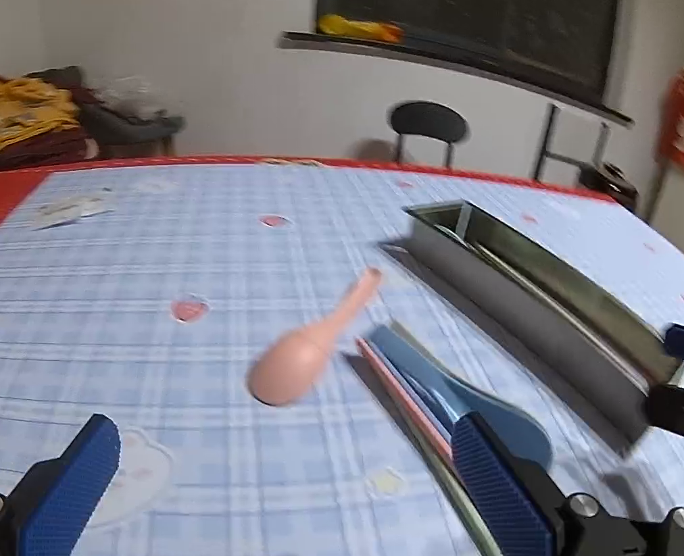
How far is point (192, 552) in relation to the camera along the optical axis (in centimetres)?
14.2

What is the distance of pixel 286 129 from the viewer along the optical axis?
50.28 inches

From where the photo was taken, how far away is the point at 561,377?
0.276m

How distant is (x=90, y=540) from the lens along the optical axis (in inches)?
5.20

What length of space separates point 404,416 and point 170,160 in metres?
0.497

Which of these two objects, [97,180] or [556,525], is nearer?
[556,525]

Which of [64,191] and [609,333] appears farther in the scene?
[64,191]

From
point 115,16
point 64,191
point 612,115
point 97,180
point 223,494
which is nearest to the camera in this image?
point 223,494

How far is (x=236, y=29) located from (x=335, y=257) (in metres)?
1.060

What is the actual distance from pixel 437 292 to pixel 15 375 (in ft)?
1.066

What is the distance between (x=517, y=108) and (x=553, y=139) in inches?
9.44

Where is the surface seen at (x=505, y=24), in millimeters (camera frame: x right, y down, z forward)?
(676, -999, 1337)

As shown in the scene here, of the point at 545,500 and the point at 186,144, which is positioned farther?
the point at 186,144

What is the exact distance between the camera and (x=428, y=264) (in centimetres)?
37.9

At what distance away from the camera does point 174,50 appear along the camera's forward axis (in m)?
1.051

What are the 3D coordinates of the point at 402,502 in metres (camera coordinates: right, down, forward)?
(0.033, 0.109, 0.182)

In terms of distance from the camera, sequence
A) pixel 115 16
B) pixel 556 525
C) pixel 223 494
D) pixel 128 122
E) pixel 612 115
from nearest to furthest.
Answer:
pixel 556 525 → pixel 223 494 → pixel 128 122 → pixel 115 16 → pixel 612 115

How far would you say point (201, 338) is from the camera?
0.259 metres

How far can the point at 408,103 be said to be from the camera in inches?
45.60

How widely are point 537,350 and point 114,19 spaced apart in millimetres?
1337

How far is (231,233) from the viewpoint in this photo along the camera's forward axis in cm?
38.5

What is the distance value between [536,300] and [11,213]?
548mm

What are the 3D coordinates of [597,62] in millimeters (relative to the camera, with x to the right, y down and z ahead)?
(1234, -1017, 1497)
